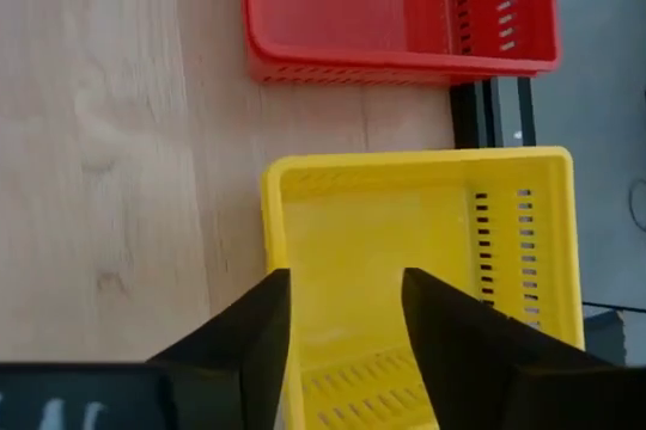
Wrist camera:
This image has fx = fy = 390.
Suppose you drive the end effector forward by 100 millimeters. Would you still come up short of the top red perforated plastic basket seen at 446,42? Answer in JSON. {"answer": true}
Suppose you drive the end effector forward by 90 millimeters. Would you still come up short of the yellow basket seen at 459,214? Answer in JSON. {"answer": true}
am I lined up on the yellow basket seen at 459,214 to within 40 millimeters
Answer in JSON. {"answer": false}
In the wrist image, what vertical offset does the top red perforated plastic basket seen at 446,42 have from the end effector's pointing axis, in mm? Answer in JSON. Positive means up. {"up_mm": 73}
